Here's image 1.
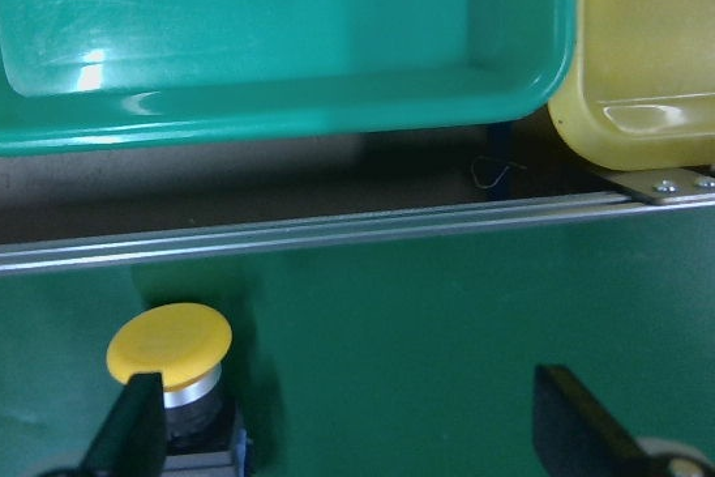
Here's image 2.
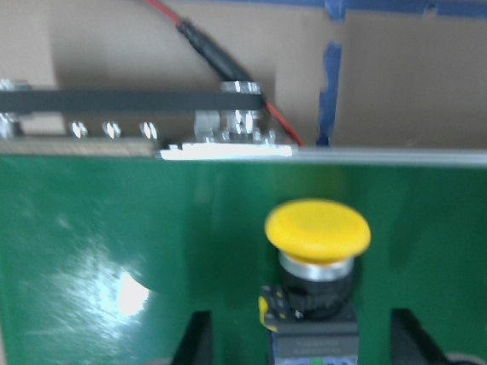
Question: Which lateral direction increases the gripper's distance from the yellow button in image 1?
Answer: right

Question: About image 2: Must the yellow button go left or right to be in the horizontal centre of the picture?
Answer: left

